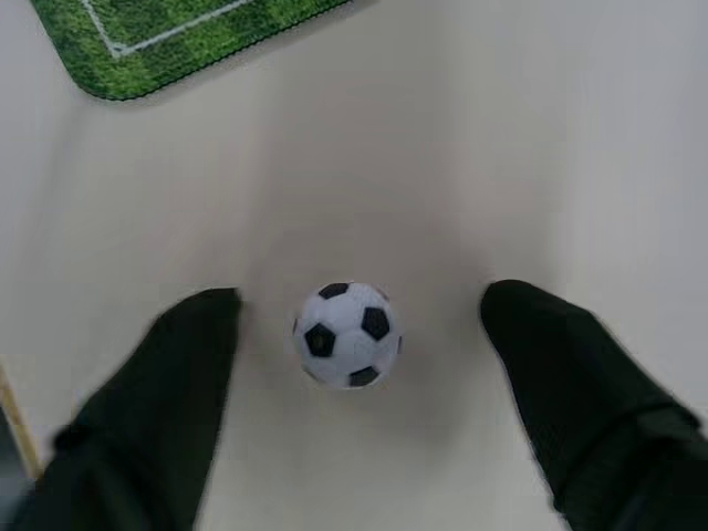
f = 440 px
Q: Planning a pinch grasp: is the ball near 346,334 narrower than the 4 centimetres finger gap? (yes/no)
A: yes
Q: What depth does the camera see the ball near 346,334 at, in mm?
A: 87
